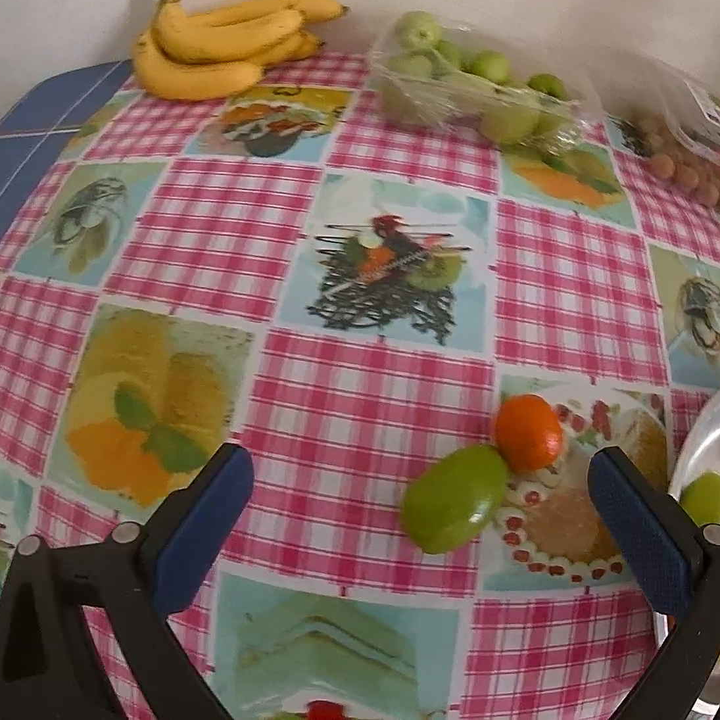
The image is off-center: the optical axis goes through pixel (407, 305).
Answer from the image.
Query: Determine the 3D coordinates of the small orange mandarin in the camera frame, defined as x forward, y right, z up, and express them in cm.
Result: (16.7, 4.9, -4.5)
